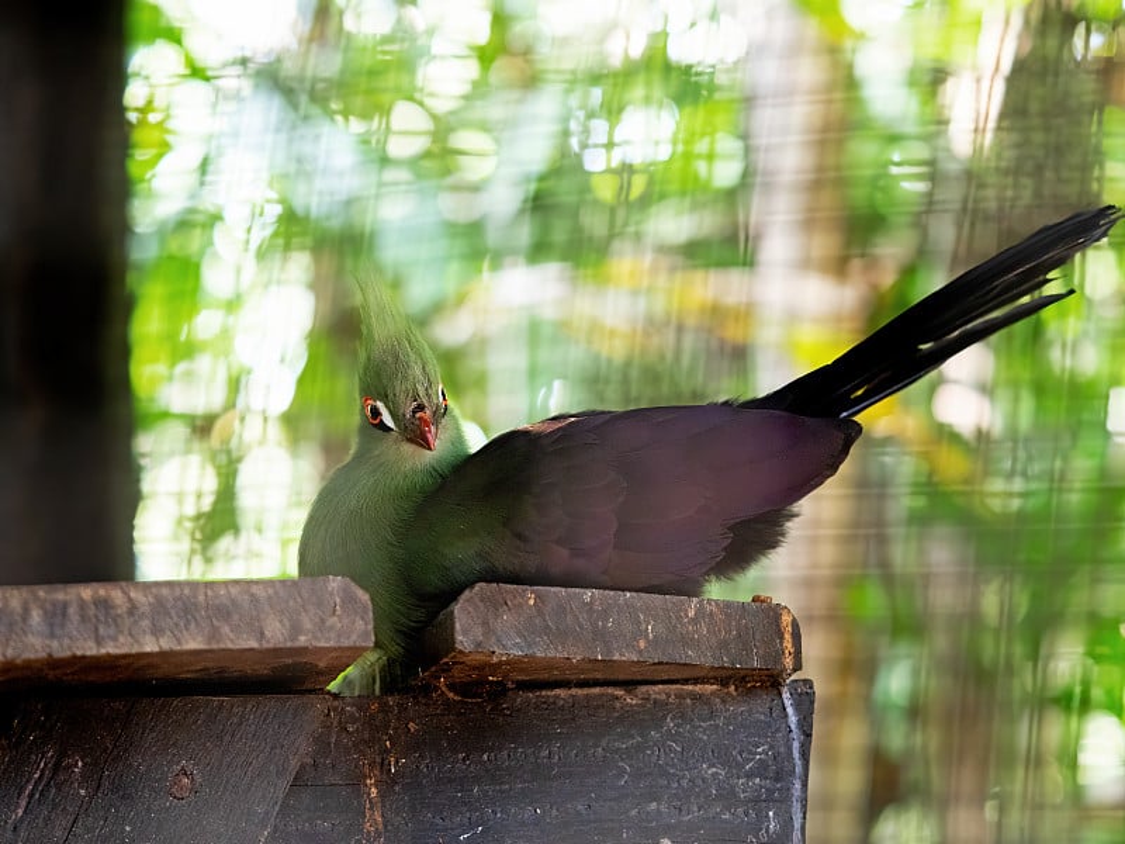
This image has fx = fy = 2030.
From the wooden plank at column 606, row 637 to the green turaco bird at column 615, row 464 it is 116mm.
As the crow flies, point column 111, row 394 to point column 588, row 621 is 508mm.
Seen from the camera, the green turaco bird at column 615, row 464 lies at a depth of 823mm.
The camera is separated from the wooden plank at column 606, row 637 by 725mm.
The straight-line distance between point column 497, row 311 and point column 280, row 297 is 169mm.
